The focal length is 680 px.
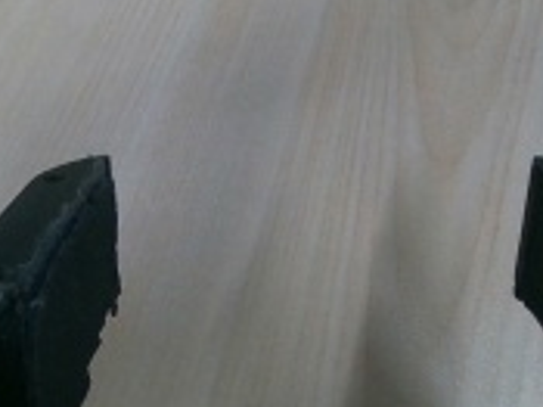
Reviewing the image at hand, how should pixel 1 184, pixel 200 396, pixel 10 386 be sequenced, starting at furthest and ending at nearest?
pixel 1 184, pixel 200 396, pixel 10 386

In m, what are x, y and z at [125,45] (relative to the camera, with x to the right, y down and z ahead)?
(-0.038, -0.042, 0.175)

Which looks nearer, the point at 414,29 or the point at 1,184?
the point at 1,184

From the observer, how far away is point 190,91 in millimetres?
167

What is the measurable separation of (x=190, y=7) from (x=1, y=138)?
6.1 cm

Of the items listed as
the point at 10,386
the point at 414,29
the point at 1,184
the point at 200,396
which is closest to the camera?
the point at 10,386

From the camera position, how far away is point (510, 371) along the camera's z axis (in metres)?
0.14

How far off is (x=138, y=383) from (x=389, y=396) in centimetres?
4.9

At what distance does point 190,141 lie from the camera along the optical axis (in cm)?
16.0

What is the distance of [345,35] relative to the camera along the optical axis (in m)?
0.18

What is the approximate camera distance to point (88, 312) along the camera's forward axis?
0.09 metres

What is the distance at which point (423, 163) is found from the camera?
6.20 inches

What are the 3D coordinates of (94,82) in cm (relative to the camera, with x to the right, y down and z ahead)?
(-4.5, -3.1, 16.9)

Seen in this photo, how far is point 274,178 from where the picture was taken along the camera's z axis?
0.511ft

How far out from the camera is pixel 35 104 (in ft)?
0.54

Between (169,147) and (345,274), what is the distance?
5.1 cm

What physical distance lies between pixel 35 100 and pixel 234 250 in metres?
0.07

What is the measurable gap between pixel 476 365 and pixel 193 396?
2.20 inches

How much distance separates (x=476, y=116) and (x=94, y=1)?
0.349 ft

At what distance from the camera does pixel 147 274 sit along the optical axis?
0.14 m

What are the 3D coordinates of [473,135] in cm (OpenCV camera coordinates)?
(4.8, -1.6, 16.1)

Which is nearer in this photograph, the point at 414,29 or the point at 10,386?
the point at 10,386
